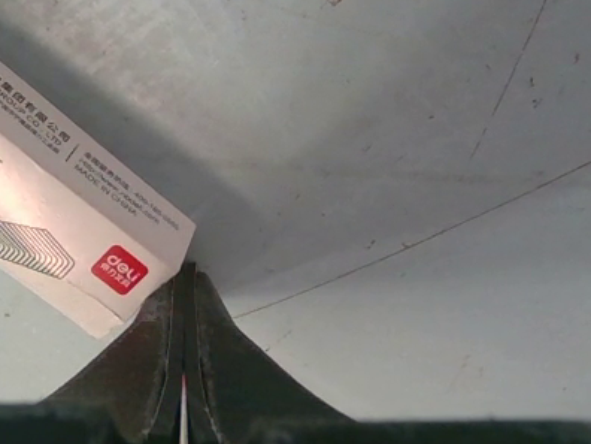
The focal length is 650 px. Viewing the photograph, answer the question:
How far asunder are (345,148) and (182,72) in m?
0.034

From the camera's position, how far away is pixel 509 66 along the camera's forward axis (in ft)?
0.380

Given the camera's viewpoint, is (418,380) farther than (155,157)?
Yes

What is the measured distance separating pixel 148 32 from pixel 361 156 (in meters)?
0.047

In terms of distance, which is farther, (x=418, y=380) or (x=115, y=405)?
(x=418, y=380)

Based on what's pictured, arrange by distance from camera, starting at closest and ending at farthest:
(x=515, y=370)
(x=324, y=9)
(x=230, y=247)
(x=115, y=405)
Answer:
(x=115, y=405) → (x=324, y=9) → (x=230, y=247) → (x=515, y=370)

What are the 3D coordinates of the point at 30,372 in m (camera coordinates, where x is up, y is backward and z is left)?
(-0.043, -0.172, 0.074)

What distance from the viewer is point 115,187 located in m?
0.119

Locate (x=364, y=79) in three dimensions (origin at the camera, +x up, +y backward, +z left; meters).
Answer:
(0.025, -0.117, -0.012)

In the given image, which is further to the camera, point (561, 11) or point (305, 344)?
point (305, 344)

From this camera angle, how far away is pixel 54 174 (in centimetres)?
11.0

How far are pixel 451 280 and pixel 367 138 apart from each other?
41 millimetres

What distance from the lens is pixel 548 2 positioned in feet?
0.357

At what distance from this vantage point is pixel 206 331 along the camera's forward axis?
10.1cm

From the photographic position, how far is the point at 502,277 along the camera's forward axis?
14.6 centimetres

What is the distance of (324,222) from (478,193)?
0.030 meters

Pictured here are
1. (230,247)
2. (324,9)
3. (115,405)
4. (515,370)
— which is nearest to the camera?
(115,405)

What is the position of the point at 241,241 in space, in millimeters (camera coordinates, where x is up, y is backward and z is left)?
(-4, -141, 12)

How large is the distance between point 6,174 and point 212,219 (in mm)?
45

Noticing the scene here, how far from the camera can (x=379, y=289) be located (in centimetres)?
14.9

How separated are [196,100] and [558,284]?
87 millimetres

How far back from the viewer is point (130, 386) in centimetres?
7.9

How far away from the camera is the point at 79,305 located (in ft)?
0.408
